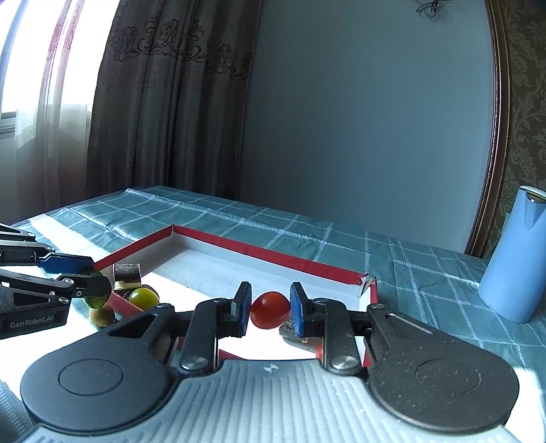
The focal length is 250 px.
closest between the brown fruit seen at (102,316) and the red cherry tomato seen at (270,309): The red cherry tomato.
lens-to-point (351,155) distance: 108.4 cm.
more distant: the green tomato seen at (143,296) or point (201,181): Point (201,181).
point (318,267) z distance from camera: 34.9 cm.
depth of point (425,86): 81.3 cm.
